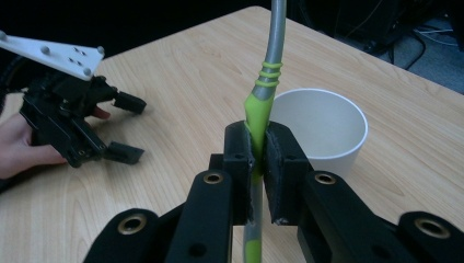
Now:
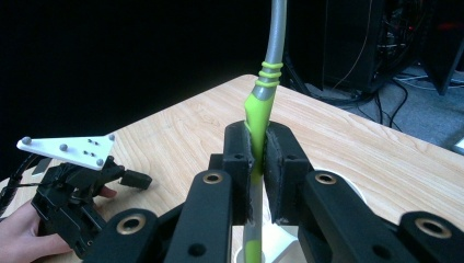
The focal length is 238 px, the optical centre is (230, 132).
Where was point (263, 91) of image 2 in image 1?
moved
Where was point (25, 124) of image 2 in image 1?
hidden
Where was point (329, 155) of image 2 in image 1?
[333, 91]
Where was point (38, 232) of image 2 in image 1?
[31, 143]
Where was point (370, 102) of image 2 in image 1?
[383, 55]
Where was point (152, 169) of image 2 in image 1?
[147, 95]
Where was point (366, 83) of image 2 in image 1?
[382, 34]
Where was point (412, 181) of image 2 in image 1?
[414, 121]
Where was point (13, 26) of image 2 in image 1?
out of view
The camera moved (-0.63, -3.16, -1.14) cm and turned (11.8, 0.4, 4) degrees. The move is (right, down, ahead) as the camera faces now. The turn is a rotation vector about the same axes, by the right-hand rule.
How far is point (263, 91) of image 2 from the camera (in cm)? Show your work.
In image 1: it moved, so can't triangulate
Depth by eye ≈ 9.3 cm
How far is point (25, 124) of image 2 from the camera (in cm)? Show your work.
In image 1: hidden, so can't triangulate
Depth by eye ≈ 62.4 cm
